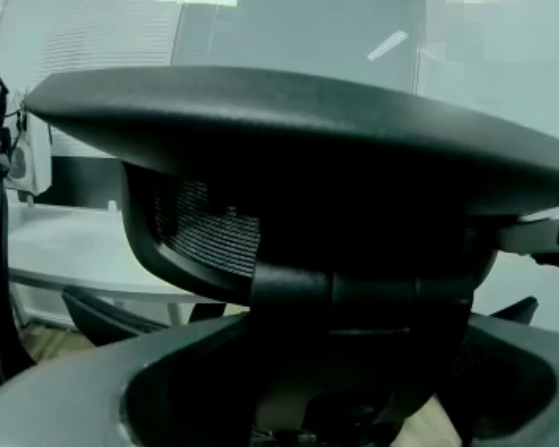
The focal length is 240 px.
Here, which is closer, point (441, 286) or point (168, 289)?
point (441, 286)

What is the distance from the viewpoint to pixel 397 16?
923 millimetres

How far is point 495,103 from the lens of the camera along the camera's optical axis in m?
0.587

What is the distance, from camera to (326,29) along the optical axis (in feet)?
3.105

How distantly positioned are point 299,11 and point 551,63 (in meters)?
1.109

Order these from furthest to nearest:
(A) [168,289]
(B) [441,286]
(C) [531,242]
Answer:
(A) [168,289] → (C) [531,242] → (B) [441,286]

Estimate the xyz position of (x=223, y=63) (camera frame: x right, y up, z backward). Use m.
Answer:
(-0.291, 0.713, -0.980)

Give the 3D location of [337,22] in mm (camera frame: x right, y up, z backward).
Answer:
(232, 1008, -936)

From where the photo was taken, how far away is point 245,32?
3.074 ft

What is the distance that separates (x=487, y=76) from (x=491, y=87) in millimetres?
61

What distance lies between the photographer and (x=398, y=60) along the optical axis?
39.66 inches

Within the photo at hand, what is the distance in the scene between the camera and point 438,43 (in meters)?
0.828

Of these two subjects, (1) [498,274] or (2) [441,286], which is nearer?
(2) [441,286]

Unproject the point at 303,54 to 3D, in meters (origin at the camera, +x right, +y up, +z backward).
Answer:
(0.078, 0.807, -0.984)

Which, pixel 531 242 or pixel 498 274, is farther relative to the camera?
pixel 498 274

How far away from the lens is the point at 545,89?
1.236 ft

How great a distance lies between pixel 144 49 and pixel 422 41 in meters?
1.441

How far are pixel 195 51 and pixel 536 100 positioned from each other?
1394mm

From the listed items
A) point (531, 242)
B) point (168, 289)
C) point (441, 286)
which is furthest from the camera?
point (168, 289)

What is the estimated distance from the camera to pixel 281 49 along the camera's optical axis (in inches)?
38.31

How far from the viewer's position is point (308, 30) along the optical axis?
94.7cm

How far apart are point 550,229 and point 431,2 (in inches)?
60.90

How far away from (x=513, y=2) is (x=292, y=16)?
3.231ft
